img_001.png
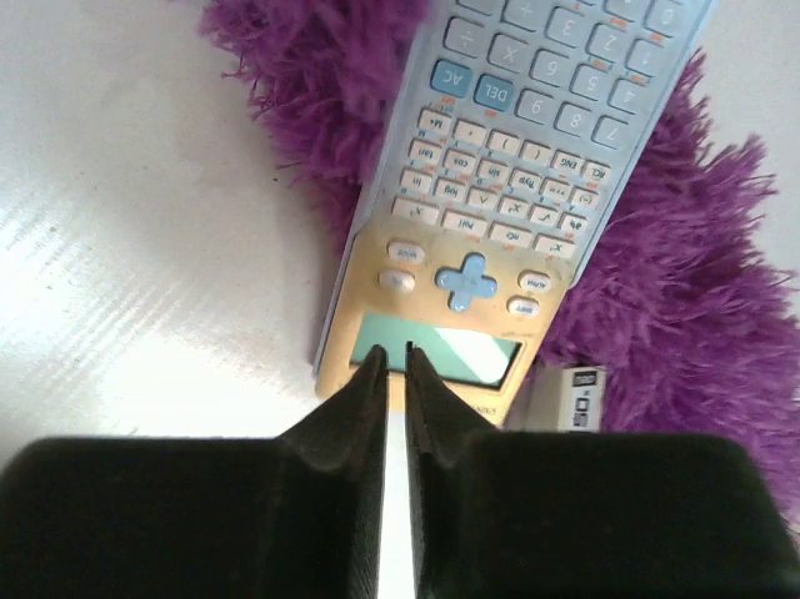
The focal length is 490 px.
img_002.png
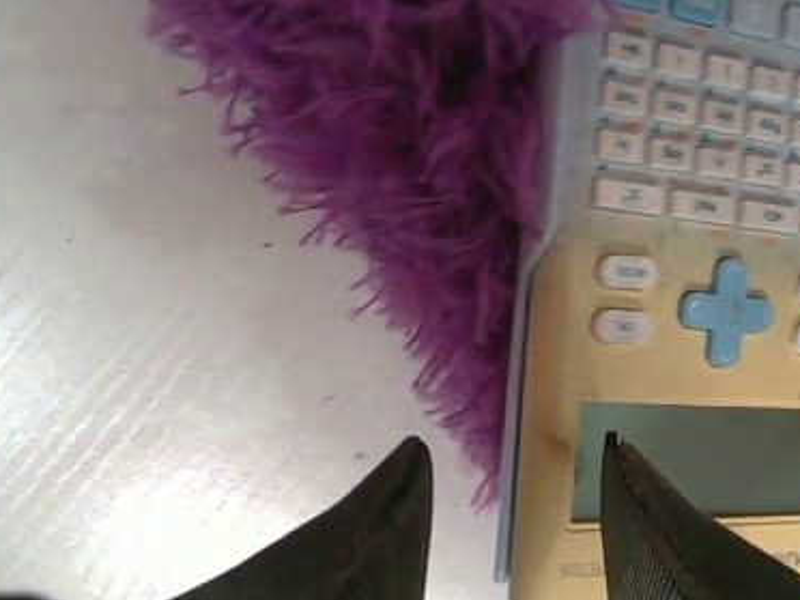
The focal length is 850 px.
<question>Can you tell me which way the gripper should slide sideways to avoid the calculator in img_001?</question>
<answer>left</answer>
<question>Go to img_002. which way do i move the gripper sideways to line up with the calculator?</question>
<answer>right</answer>
